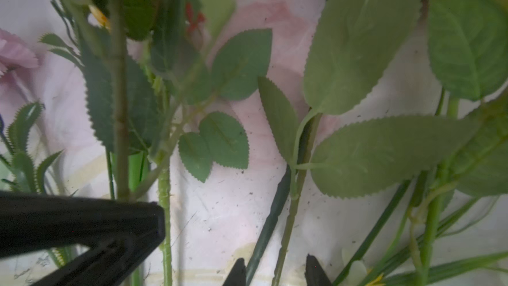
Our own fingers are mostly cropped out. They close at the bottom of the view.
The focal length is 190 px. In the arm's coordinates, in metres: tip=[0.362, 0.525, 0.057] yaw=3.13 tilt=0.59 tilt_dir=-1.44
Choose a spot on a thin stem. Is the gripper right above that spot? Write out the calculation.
Thin stem: at (284, 250)
Spot straight below the gripper: (279, 248)
Offset right in the image ≈ 0.004 m
Offset up in the image ≈ -0.001 m
Image right, in the arm's axes = (cos(yaw), sin(yaw)) = (cos(3.13), sin(3.13)) = (-1.000, 0.012)
Image up, in the arm's axes = (-sin(yaw), cos(yaw)) = (-0.012, -1.000)
Move = offset right × image right + offset up × image up = 0.004 × (-1.000, 0.012) + (-0.001) × (-0.012, -1.000) = (-0.004, 0.001) m
Goal = tip + move = (0.362, 0.525) + (-0.004, 0.001) = (0.358, 0.526) m
Length of the move = √((-0.004)² + 0.001²) = 0.004 m
Lined up (within 0.02 m)? 0.004 < 0.02, so yes
